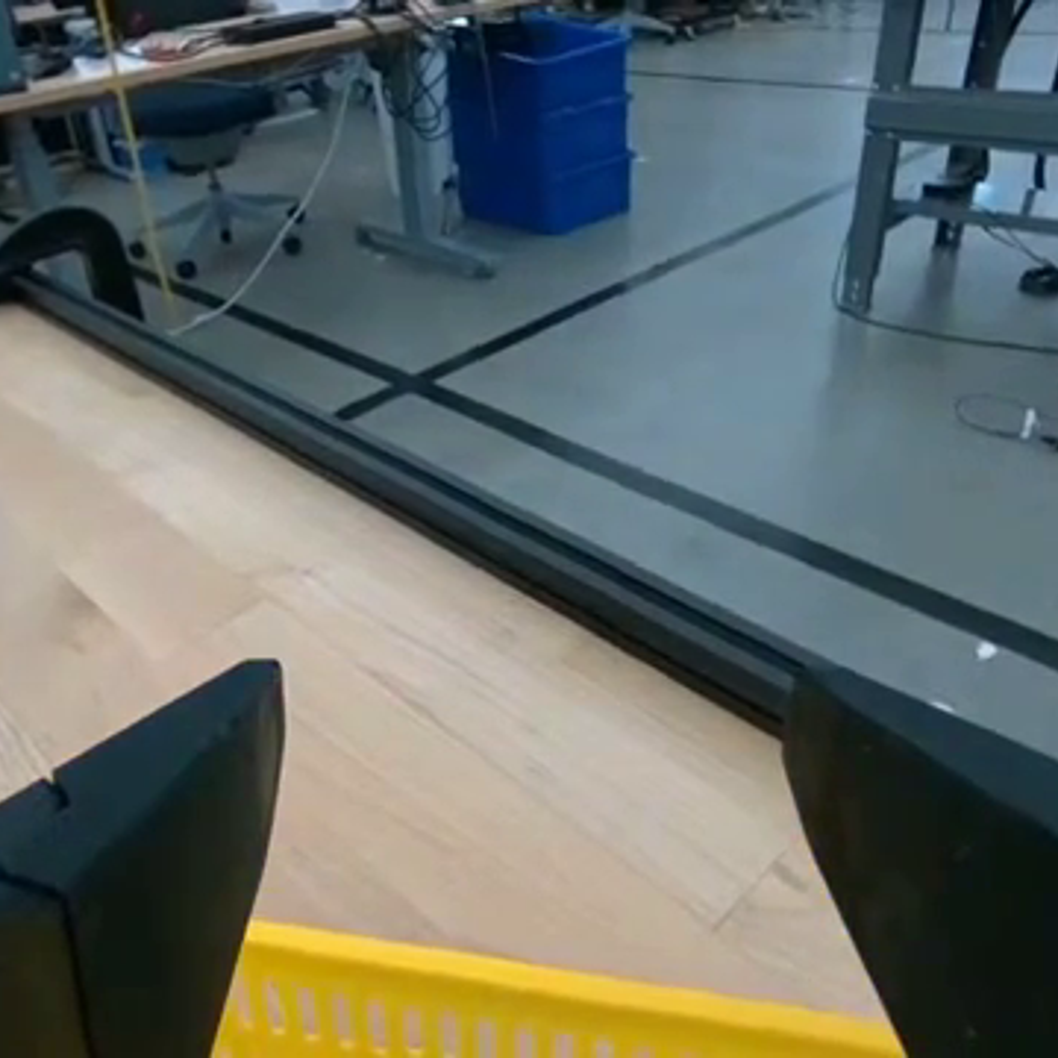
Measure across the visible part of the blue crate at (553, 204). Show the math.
Physical size ~ 60.1 cm
Edge pixels: (463, 205), (630, 190)
Size in pixels = sqrt((630 - 463)**2 + (205 - 190)**2) = 168 px
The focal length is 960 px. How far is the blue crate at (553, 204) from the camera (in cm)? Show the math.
Distance from the camera = focal length * physical size / size in pixels = 960 * 60.1 / 168 = 343.4 cm
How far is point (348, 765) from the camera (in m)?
0.285
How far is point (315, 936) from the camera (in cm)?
17.8
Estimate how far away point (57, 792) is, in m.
0.073
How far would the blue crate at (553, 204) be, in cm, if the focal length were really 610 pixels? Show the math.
Distance from the camera = focal length * physical size / size in pixels = 610 * 60.1 / 168 = 218.2 cm
